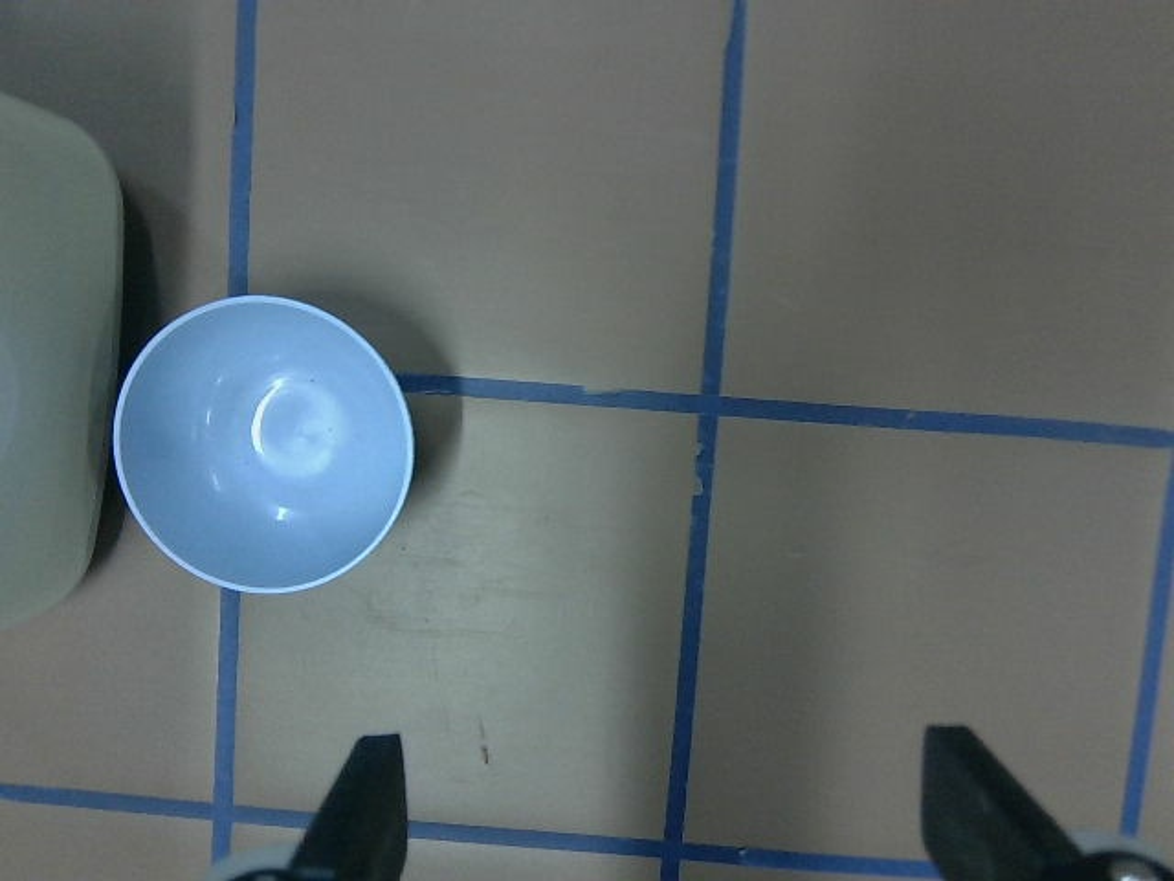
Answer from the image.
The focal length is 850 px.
- the bowl measured width: 13.1 cm
- depth of the bowl: 43.7 cm
